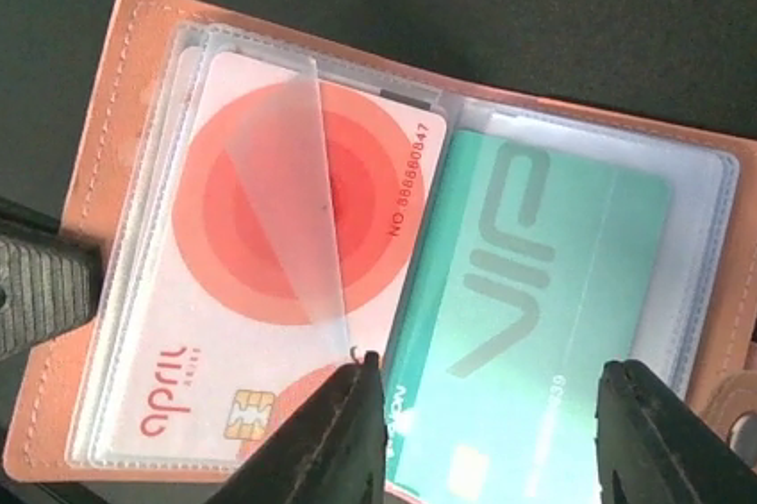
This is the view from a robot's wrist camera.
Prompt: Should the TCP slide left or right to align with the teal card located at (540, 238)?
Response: right

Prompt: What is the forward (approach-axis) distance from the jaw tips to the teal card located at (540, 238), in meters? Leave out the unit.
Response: 0.063

